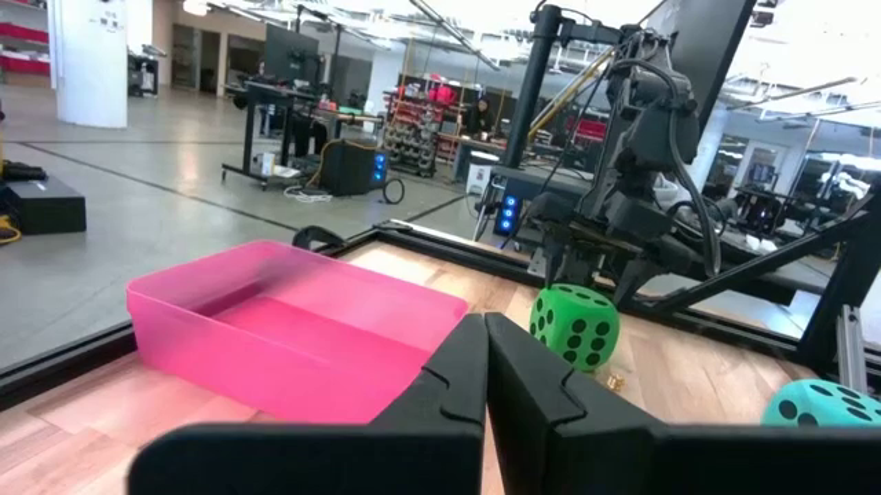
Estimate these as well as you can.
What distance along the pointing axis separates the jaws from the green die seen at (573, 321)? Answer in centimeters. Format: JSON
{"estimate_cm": 32.2}
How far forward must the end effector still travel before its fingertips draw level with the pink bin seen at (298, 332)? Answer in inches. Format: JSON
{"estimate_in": 12.2}
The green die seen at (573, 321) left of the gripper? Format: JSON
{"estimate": false}
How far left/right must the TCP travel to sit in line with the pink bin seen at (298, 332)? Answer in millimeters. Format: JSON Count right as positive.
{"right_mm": -163}
